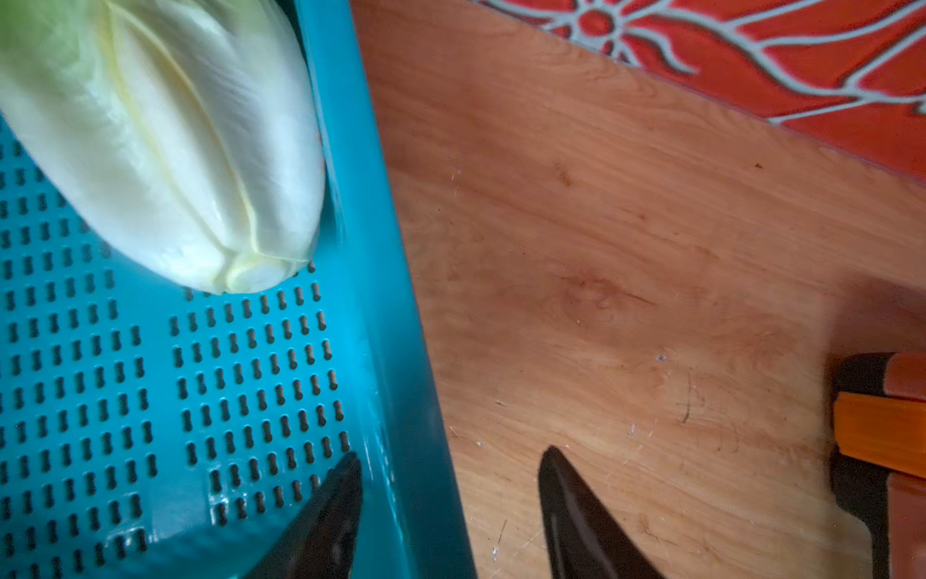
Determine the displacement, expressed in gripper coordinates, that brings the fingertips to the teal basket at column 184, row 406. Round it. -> Left 14 cm / down 4 cm / forward 6 cm.
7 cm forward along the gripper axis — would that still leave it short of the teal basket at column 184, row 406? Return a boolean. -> False
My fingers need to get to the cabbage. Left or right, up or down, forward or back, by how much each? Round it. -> Left 9 cm / up 9 cm / forward 5 cm.
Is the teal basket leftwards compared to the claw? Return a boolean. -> True
